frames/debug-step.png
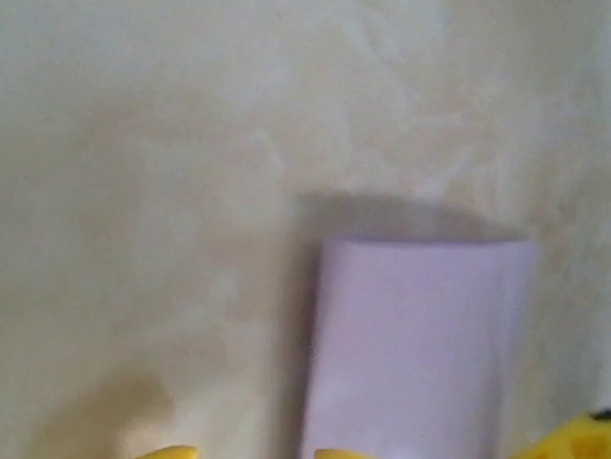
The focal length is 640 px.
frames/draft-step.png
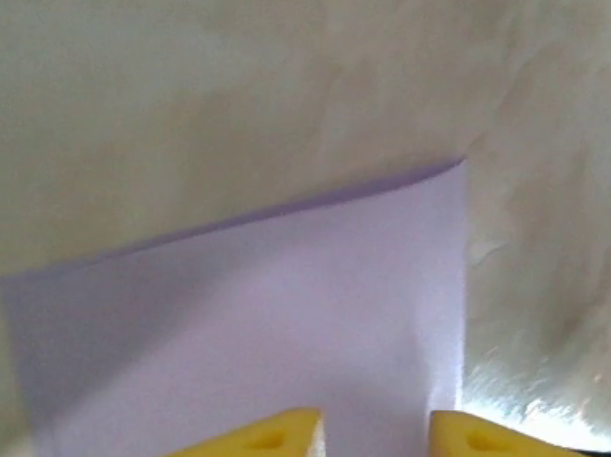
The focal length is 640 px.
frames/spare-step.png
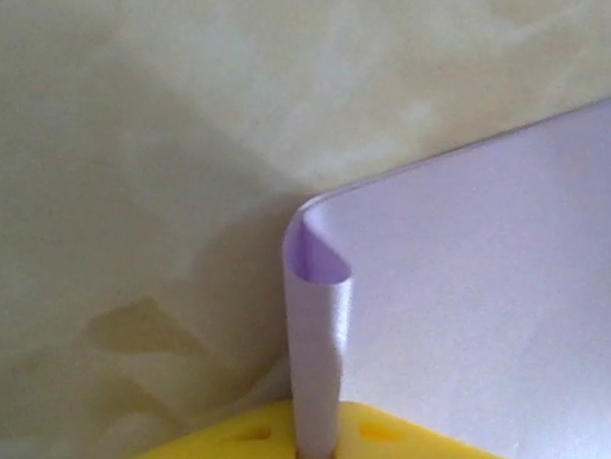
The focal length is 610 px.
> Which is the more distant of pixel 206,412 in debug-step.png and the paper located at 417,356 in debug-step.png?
The paper located at 417,356 in debug-step.png
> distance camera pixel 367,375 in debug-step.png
Approximately 13.9 centimetres
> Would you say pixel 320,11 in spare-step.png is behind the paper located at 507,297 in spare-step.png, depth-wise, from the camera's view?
No
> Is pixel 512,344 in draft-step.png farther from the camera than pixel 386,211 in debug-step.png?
Yes
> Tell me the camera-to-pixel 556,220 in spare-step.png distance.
Approximately 11.1 centimetres
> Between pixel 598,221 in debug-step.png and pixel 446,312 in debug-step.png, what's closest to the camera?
Pixel 446,312 in debug-step.png
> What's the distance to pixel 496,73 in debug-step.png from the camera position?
Approximately 16.5 centimetres
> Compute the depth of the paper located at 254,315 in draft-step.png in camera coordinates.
Approximately 12.0 centimetres
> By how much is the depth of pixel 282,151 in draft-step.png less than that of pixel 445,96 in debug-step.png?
3.6 centimetres
